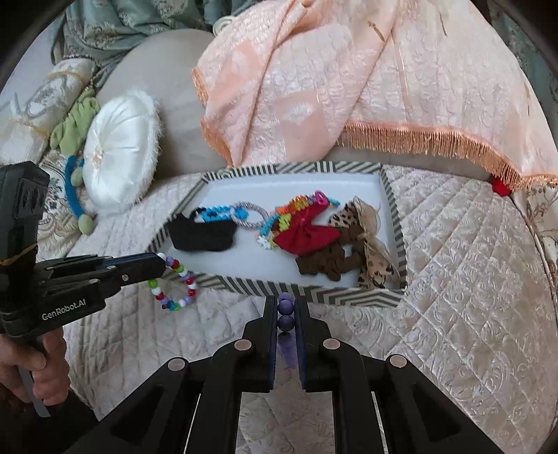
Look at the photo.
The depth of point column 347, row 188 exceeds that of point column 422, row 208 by 2 inches.
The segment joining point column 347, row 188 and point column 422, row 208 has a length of 5 inches.
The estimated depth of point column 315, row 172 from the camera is 14 inches.
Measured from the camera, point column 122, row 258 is 6 inches away.
